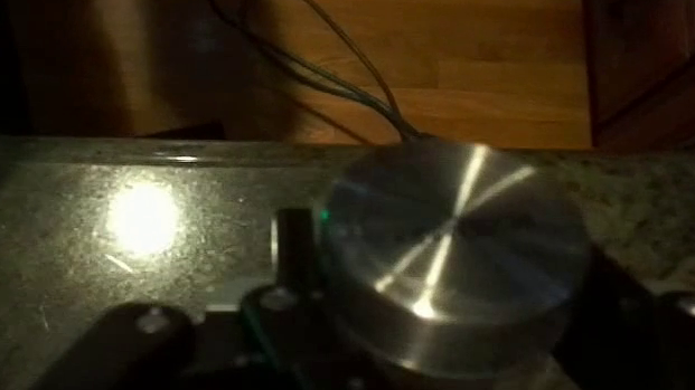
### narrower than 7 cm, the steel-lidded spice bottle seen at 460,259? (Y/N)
Y

